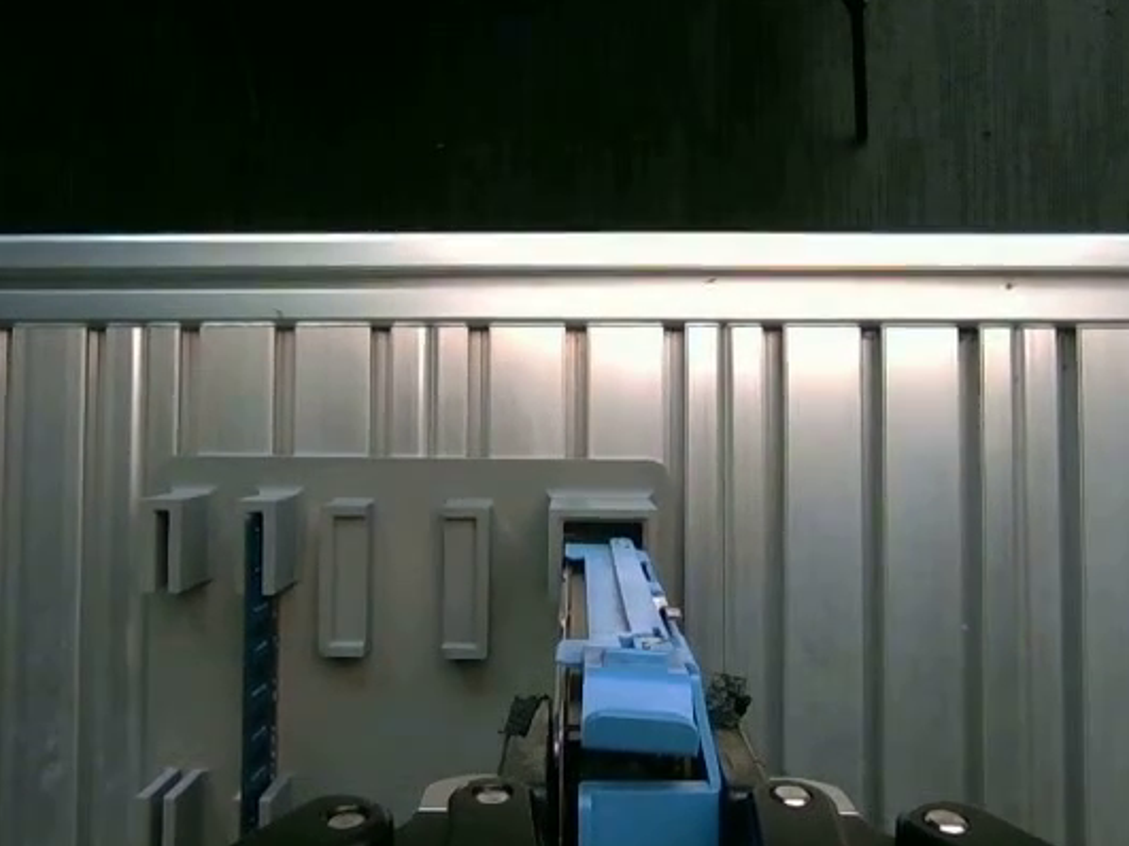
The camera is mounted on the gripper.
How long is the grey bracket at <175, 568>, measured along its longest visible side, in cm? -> 3.9 centimeters
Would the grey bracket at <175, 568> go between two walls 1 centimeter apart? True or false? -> False
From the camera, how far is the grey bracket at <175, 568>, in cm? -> 30.9 centimeters
